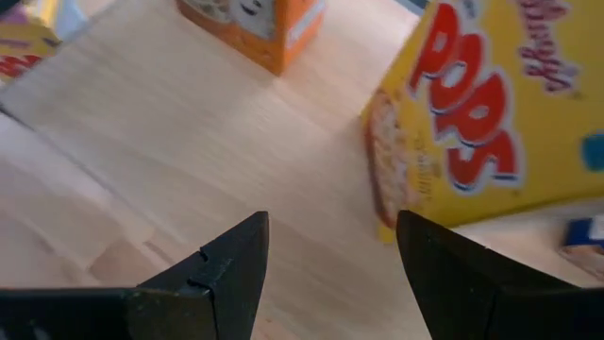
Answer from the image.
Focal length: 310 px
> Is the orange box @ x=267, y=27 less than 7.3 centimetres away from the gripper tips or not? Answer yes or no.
No.
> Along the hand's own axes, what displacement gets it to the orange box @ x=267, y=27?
2.9 centimetres to the left, then 6.8 centimetres up, then 5.8 centimetres forward.
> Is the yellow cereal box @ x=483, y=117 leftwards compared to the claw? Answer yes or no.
No.
